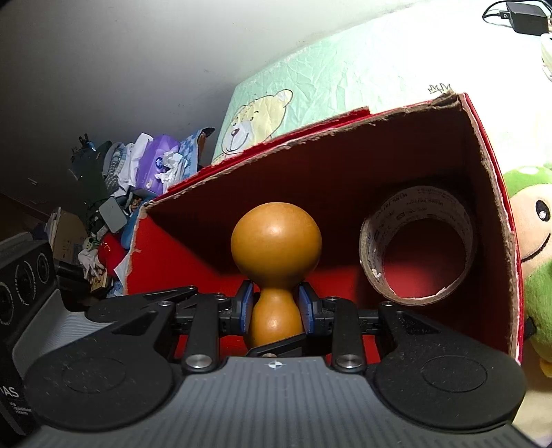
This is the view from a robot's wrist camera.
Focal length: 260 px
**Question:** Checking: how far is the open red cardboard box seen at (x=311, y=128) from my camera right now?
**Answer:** ~0.137 m.

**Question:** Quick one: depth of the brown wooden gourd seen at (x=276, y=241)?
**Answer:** ~0.120 m.

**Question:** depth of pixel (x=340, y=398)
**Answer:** ~0.044 m.

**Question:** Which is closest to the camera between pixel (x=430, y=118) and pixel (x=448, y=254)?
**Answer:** Pixel (x=430, y=118).

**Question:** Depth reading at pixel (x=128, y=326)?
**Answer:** ~0.069 m.

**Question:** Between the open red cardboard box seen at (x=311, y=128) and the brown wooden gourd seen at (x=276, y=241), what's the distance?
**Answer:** ~0.067 m.

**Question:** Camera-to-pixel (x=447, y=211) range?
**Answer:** ~0.164 m.

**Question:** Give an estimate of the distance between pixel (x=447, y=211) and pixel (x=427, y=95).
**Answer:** ~0.161 m.

